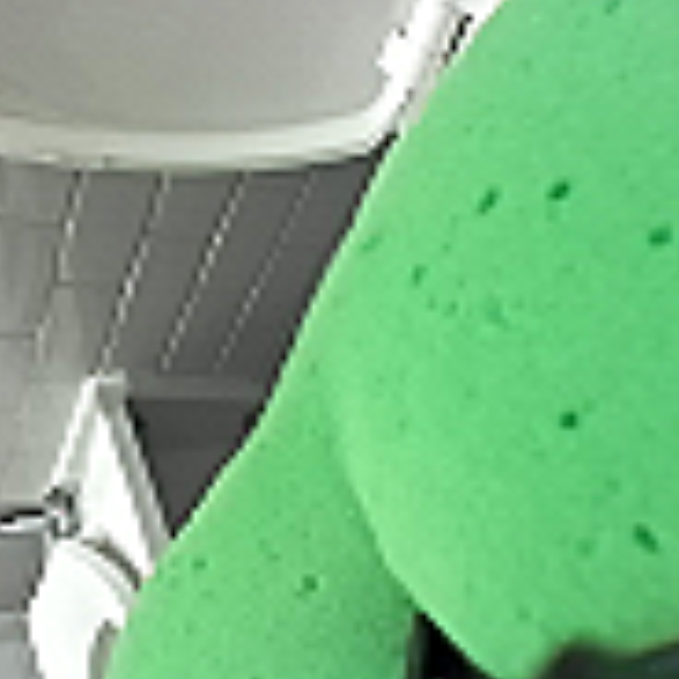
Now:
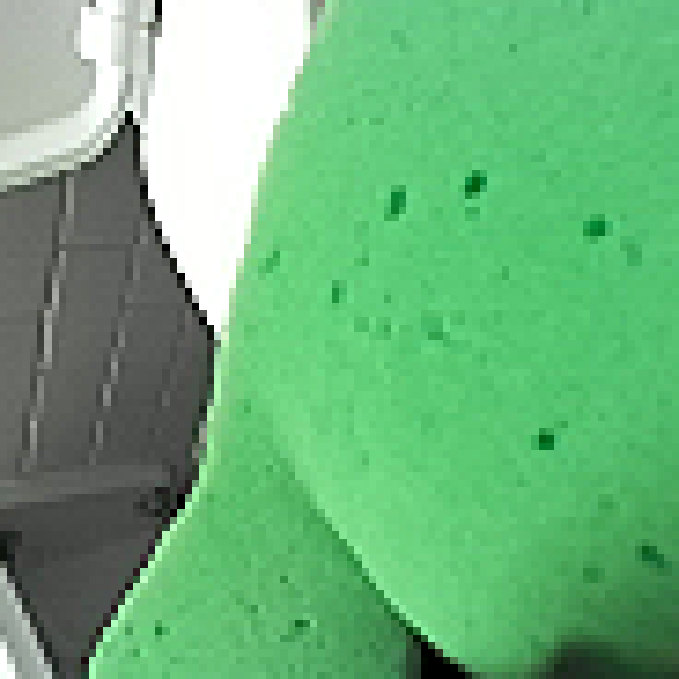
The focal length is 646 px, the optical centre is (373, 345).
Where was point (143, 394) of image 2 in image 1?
[271, 322]
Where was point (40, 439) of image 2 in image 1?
[181, 344]
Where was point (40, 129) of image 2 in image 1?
[333, 119]
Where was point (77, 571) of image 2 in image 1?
[183, 464]
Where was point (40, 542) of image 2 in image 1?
[160, 432]
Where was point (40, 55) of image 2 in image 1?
[349, 63]
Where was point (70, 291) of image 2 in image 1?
[237, 222]
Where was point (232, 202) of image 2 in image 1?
hidden
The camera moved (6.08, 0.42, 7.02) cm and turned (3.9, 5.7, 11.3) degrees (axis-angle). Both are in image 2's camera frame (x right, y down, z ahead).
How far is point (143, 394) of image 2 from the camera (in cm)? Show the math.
In image 1: (271, 322)
Lens distortion: small
With the camera's turn undone = (271, 322) rotated by (-3.9, -5.7, -11.3) degrees = (206, 393)
Parallax in x = 206 − 143 = 63 px
Pixels from centre = 206 − 373 = -167 px
Depth = (focal length × move right − pixels from centre × move ahead) ÷ parallax = (646 × 6.08 − (-167) × 7.02) ÷ 63 = (3927.68 − (-1172.34)) ÷ 63 = 5100.02 ÷ 63 = 81.0 cm
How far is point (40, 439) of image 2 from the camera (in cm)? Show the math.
In image 1: (181, 344)
Lens distortion: small
With the camera's turn undone = (181, 344) rotated by (-3.9, -5.7, -11.3) degrees = (116, 434)
Parallax in x = 116 − 40 = 76 px
Pixels from centre = 116 − 373 = -257 px
Depth = (focal length × move right − pixels from centre × move ahead) ÷ parallax = (646 × 6.08 − (-257) × 7.02) ÷ 76 = (3927.68 − (-1804.14)) ÷ 76 = 5731.82 ÷ 76 = 75.4 cm
